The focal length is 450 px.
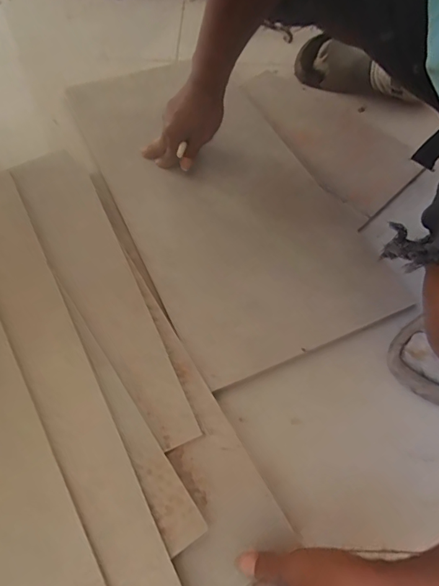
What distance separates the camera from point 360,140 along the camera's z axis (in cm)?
73.2

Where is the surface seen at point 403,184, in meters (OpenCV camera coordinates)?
(0.277, -0.163, 0.679)

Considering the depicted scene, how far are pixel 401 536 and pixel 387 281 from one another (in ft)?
0.948

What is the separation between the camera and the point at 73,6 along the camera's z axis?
0.913 meters

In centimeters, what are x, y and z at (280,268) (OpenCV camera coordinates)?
(7.9, -3.2, 58.0)

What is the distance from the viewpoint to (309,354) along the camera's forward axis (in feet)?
1.673

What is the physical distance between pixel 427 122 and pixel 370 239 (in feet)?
0.911

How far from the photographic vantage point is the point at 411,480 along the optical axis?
0.460 meters

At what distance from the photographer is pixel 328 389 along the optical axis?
501 millimetres

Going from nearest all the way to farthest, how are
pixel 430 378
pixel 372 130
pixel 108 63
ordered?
1. pixel 430 378
2. pixel 372 130
3. pixel 108 63

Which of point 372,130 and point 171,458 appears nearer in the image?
point 171,458

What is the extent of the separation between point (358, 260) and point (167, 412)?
0.322m

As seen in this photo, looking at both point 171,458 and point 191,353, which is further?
point 191,353

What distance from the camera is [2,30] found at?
0.888 meters

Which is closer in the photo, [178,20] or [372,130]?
[372,130]

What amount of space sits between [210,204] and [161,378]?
268 mm

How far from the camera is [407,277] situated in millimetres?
576

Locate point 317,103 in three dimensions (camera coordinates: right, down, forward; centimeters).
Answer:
(17.1, -32.9, 78.4)

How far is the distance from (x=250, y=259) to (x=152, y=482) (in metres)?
0.295

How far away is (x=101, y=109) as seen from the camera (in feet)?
2.440

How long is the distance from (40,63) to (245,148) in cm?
43.8

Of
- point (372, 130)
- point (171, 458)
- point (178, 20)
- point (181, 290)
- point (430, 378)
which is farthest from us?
point (178, 20)

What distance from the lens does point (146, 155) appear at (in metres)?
0.670
